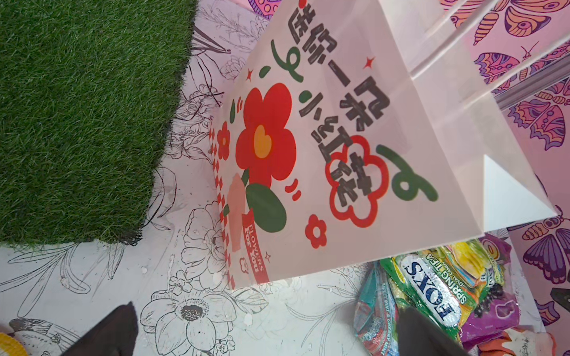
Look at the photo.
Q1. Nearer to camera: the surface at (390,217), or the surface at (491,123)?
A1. The surface at (390,217)

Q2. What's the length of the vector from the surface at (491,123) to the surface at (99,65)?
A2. 41.1 cm

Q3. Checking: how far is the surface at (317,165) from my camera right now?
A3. 19.0 cm

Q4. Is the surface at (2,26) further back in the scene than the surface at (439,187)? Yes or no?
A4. Yes

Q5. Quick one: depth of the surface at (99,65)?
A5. 31.9 cm

